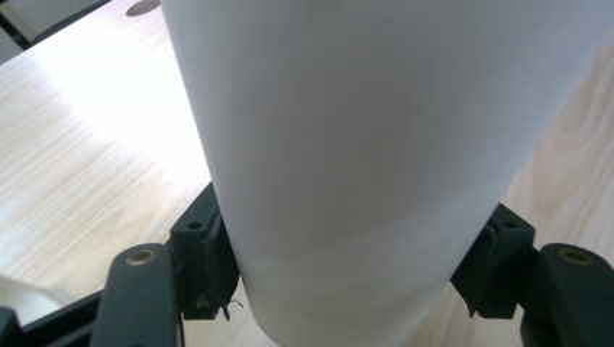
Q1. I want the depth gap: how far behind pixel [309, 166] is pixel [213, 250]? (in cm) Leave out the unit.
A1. 3

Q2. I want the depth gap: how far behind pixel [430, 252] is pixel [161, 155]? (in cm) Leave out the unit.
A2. 15

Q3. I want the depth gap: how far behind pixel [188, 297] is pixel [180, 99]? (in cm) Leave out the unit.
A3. 18

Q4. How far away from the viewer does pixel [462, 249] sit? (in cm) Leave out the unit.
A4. 7

